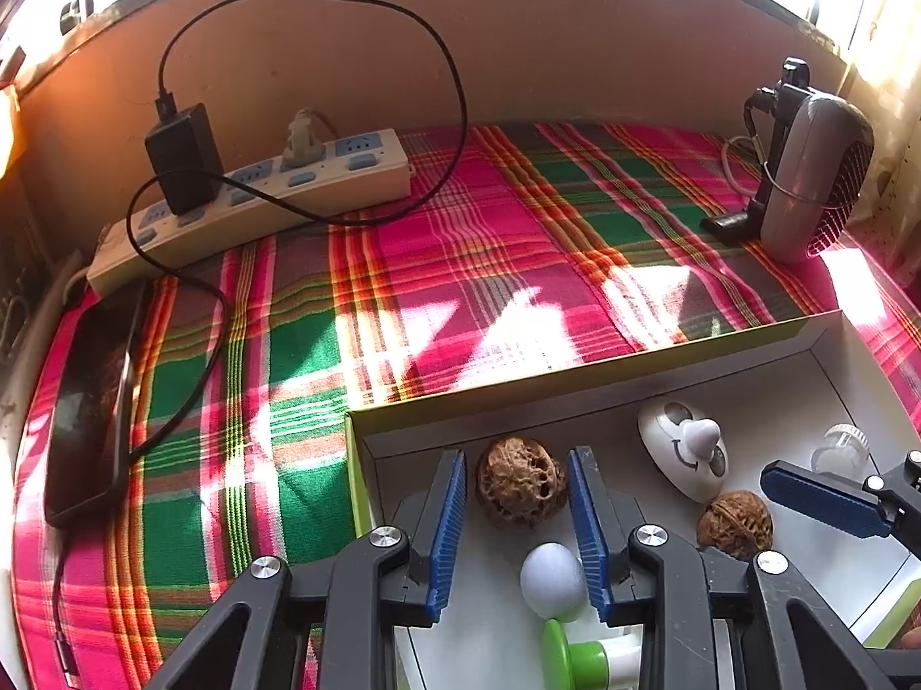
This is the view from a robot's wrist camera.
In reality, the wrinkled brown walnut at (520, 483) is 2.8 centimetres wide.
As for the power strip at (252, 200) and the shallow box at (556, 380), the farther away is the power strip.
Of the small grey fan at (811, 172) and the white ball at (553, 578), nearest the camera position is the white ball.
